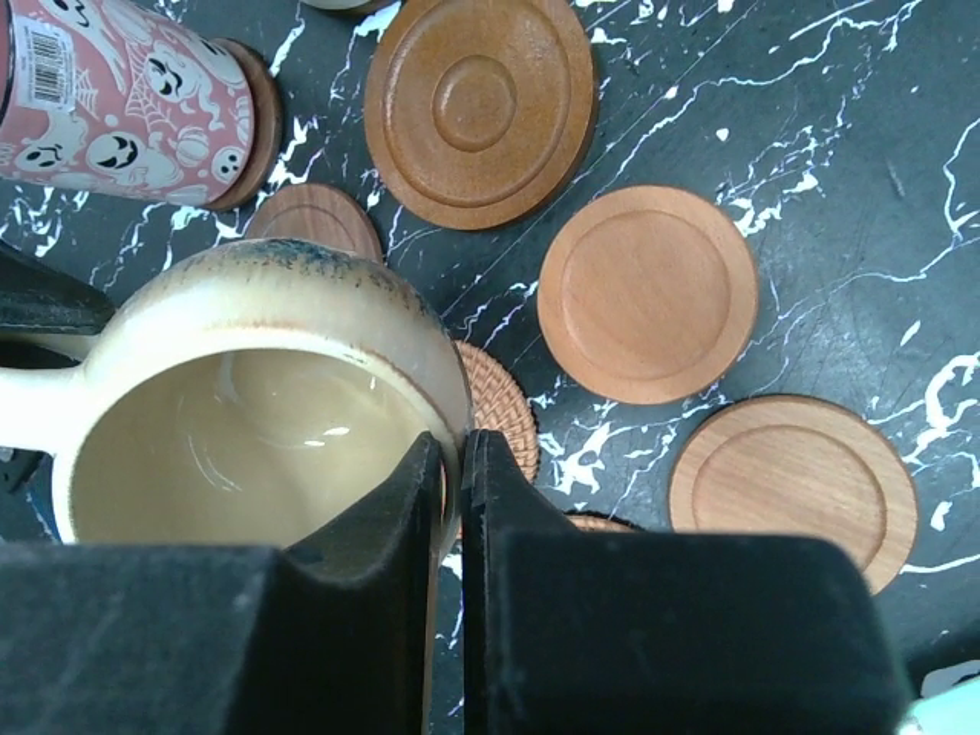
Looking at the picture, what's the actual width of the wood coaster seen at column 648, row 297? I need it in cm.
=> 9
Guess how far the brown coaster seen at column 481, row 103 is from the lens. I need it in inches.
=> 10
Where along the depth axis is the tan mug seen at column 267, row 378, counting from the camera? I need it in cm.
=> 18
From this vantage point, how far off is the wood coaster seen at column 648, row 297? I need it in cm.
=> 25
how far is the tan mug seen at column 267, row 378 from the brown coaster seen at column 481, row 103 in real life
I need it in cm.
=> 16
